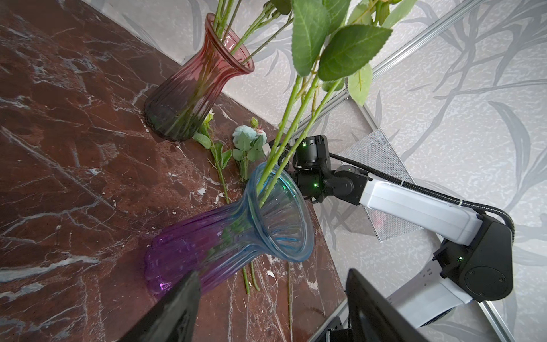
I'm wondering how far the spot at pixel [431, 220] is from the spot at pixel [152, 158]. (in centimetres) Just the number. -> 51.6
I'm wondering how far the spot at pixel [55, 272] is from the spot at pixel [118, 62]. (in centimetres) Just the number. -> 36.6
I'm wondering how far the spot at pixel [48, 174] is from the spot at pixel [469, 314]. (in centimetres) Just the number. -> 101.6
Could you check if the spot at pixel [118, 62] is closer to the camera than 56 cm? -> Yes.
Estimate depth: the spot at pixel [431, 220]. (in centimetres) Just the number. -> 34.2
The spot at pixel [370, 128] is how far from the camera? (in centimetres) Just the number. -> 84.1
